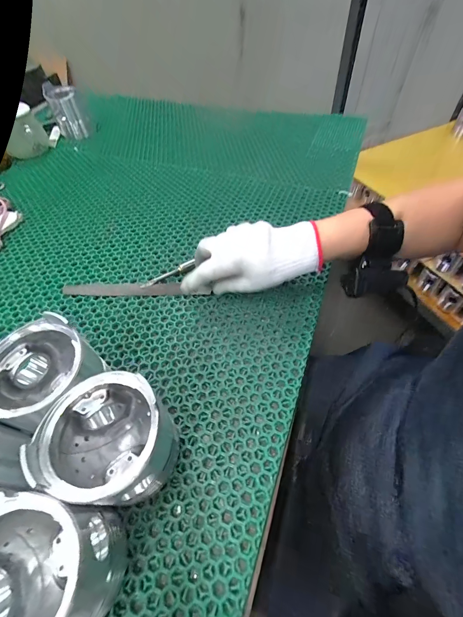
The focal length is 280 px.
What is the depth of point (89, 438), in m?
0.19
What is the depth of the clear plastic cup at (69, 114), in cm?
66.1
